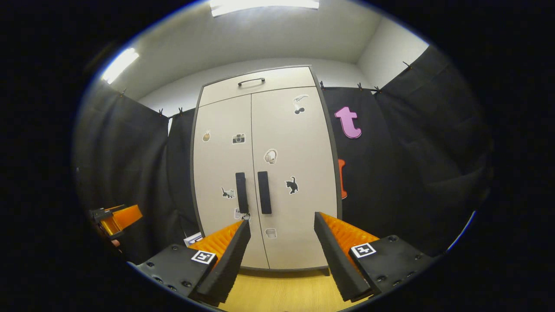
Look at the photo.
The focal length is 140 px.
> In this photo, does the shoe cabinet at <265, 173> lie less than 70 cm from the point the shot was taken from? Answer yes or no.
Yes.
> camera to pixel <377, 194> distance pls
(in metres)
0.784 m.
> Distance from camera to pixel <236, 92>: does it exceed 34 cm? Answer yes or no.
Yes.
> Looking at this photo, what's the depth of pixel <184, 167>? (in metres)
0.945 m.
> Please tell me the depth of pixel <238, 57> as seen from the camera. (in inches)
59.4 in.
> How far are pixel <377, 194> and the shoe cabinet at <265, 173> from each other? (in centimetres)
88.0 cm.
